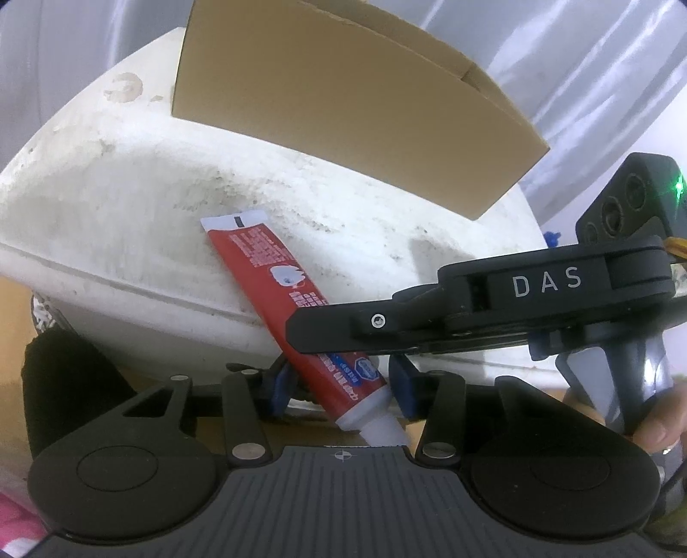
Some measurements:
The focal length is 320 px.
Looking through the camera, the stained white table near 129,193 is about 13.0 cm away.
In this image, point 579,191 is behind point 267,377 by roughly 59.1 cm.
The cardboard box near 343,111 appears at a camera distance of 17.9 cm.
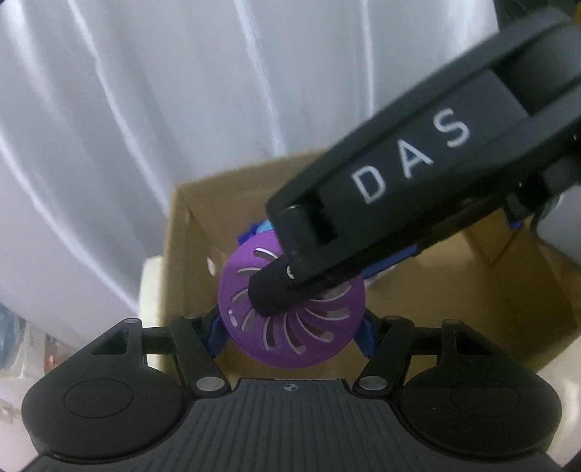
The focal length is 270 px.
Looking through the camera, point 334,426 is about 4.4 cm away.
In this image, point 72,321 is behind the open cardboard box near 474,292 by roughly 14.8 cm.
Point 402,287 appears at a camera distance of 22.6 cm.
